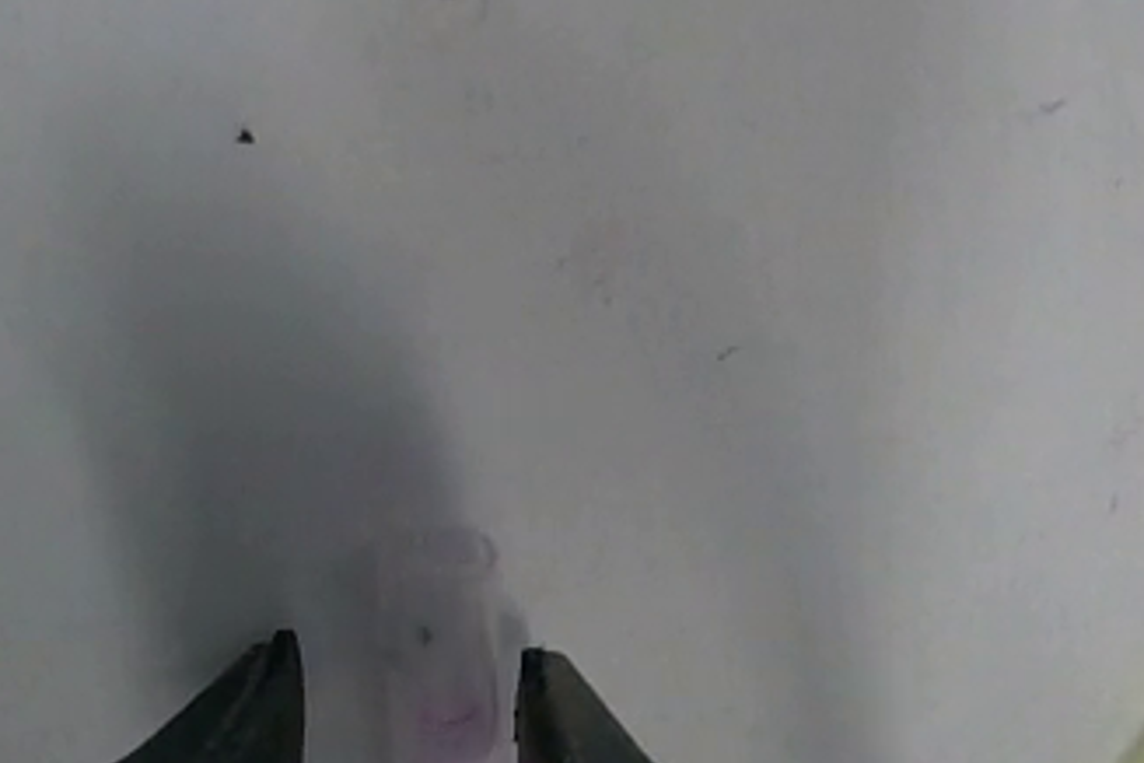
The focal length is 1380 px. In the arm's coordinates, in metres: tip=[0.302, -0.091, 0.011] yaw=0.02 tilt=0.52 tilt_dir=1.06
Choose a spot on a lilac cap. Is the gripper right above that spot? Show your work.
Lilac cap: at (439, 712)
Going straight down, the gripper lands at: (394, 645)
Gap right in the image ~ 0.005 m
Gap up in the image ~ -0.010 m
Image right, in the arm's axes = (cos(yaw), sin(yaw)) = (cos(0.02), sin(0.02)) = (1.000, 0.020)
Image up, in the arm's axes = (-sin(yaw), cos(yaw)) = (-0.020, 1.000)
Move = gap right * image right + gap up * image up = 0.005 * (1.000, 0.020) + (-0.010) * (-0.020, 1.000) = (0.005, -0.010) m
Goal = tip + move = (0.302, -0.091) + (0.005, -0.010) = (0.307, -0.101) m
Distance to move = sqrt(0.005**2 + (-0.010)**2) = 0.011 m
Lined up (within 0.02 m)? 0.011 < 0.02, so yes
